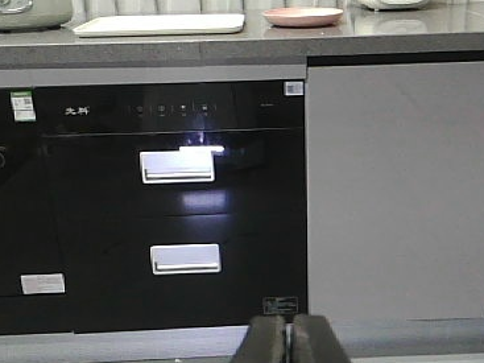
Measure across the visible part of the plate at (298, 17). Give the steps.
Real span ≈ 18.0 cm
Edge pixels: (264, 17), (340, 17)
Span in the image = 340 - 264 = 76 px
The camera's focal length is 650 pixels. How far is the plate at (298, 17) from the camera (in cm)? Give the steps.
Depth = focal length × real span / span in the image = 650 × 18.0 / 76 = 153.9 cm
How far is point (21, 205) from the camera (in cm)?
150.4
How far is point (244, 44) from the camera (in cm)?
137.3
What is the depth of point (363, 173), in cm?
150.2
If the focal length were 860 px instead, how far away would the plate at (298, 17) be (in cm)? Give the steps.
Depth = focal length × real span / span in the image = 860 × 18.0 / 76 = 203.7 cm
